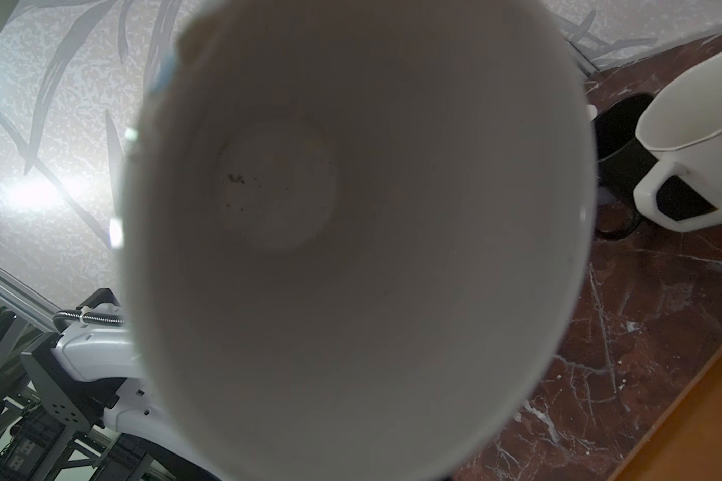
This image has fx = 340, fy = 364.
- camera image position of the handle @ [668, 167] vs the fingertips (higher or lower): Higher
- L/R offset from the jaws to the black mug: Right 24 cm
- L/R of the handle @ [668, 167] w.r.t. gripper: Right
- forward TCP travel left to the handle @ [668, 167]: 16 cm
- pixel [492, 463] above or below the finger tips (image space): Below
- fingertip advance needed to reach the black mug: 23 cm
